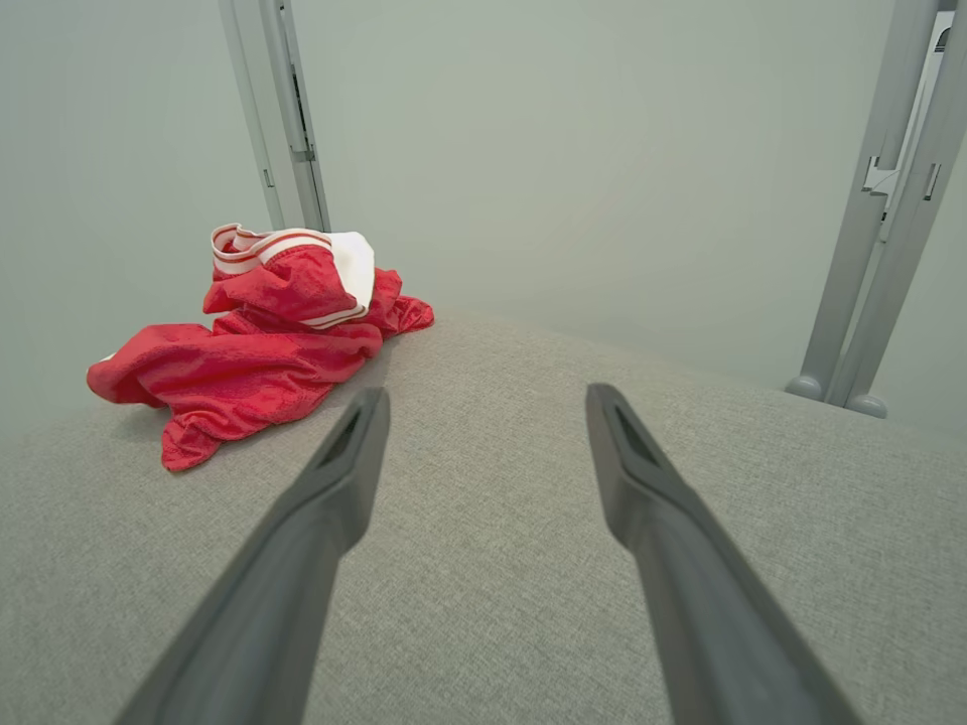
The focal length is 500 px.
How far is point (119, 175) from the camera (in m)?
0.85
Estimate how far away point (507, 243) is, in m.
0.84
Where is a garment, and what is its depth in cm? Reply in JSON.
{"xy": [243, 376], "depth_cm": 35.1}
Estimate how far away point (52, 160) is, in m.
0.78
